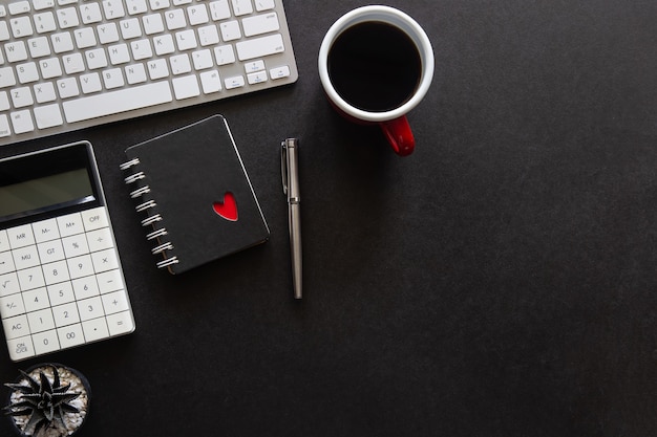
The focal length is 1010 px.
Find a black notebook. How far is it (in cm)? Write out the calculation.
Location: (194, 195)
Opposite edges: (171, 132), (217, 258)
Size in the image = sqrt((217 - 171)**2 + (258 - 132)**2) = 134 px
True size ~ 11.2 cm
Distance from the camera = focal length * true size / size in the image = 1010 * 11.2 / 134 = 84.4 cm
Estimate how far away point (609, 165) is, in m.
0.866
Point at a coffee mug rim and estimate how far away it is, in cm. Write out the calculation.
Location: (415, 38)
Opposite edges: (369, 121), (384, 6)
Size in the image = sqrt((384 - 369)**2 + (121 - 6)**2) = 116 px
True size ~ 9.0 cm
Distance from the camera = focal length * true size / size in the image = 1010 * 9.0 / 116 = 78.4 cm
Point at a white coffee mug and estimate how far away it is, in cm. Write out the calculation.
Location: (371, 66)
Opposite edges: (360, 7), (400, 155)
Size in the image = sqrt((400 - 360)**2 + (155 - 7)**2) = 153 px
True size ~ 12.2 cm
Distance from the camera = focal length * true size / size in the image = 1010 * 12.2 / 153 = 80.5 cm
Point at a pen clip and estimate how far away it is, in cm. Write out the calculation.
Location: (283, 166)
Opposite edges: (282, 141), (284, 193)
Size in the image = sqrt((284 - 282)**2 + (193 - 141)**2) = 52 px
True size ~ 4.4 cm
Distance from the camera = focal length * true size / size in the image = 1010 * 4.4 / 52 = 85.5 cm
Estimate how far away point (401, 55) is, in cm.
80.8
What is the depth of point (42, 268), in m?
0.824
